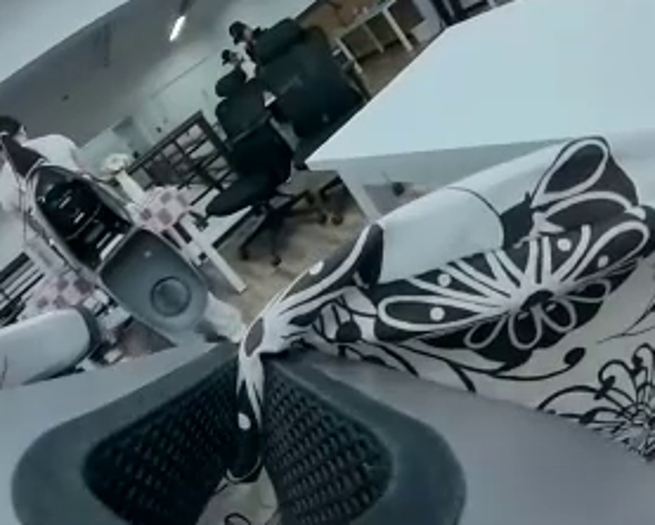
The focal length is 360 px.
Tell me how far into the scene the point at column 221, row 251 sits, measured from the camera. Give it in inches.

111.5 in

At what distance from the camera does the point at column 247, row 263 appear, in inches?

95.0 in

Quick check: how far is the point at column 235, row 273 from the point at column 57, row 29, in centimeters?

245.3 cm

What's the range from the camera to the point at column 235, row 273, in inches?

87.8 in

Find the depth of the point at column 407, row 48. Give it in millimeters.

4373 mm

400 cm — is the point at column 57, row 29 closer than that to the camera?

yes

